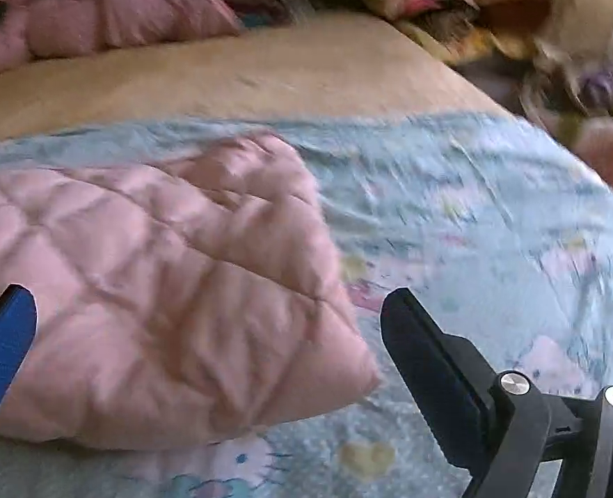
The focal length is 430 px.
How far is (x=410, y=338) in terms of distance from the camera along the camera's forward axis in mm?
104

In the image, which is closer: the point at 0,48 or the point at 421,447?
the point at 421,447

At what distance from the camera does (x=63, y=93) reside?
2.845 feet

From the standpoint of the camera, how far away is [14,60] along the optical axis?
118.7 centimetres

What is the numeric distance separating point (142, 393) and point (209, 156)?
0.790 feet

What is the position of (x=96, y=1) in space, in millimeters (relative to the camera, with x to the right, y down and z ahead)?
(-701, -850, 1163)

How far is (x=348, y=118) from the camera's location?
2.254 ft

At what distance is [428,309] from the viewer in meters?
0.340

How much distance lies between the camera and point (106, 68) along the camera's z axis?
1.045m

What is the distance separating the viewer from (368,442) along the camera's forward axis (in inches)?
9.99

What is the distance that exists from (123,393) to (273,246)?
115mm

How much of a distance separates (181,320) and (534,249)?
1.155ft

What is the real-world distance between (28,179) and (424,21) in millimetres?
1546

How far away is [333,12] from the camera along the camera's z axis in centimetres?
166.4

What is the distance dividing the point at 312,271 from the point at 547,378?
209 millimetres

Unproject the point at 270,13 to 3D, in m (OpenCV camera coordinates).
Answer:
(-0.104, -0.853, 1.395)

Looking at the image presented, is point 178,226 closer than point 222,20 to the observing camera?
Yes

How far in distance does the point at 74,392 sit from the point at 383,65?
975 millimetres

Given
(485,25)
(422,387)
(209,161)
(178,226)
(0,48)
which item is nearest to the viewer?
(422,387)

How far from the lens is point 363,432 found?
25.9 cm

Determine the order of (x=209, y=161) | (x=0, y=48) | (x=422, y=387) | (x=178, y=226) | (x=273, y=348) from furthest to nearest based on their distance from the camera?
(x=0, y=48), (x=209, y=161), (x=178, y=226), (x=273, y=348), (x=422, y=387)

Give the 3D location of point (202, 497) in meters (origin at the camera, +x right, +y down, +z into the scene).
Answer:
(-0.051, 0.152, 0.221)

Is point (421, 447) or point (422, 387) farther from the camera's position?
point (421, 447)
